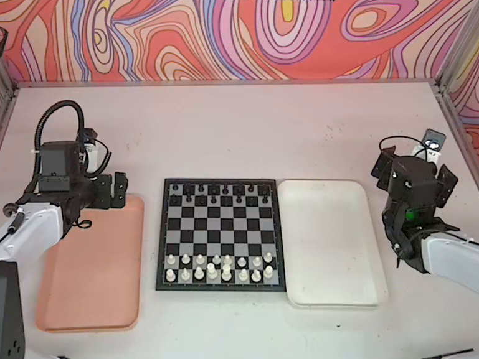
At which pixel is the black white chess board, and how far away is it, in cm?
(217, 234), 93.8 cm
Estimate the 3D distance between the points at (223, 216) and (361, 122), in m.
0.450
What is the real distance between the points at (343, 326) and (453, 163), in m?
0.499
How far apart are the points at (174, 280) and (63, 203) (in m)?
0.311
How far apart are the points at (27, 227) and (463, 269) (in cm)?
55.5
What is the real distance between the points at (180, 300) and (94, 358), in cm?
18.6
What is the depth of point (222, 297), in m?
0.869
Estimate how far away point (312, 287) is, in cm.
87.7
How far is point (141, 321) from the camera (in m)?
0.850
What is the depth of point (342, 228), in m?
0.985
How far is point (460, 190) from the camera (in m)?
1.037
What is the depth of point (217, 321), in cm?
85.1
